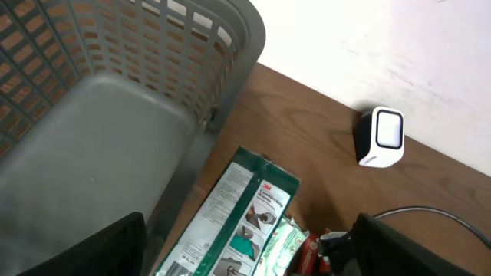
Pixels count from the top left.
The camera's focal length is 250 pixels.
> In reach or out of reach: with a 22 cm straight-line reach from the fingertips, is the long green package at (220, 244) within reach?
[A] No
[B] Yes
[A]
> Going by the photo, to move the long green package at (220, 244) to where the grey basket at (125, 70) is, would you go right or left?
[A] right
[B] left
[B]
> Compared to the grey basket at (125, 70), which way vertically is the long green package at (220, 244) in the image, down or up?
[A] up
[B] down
[B]
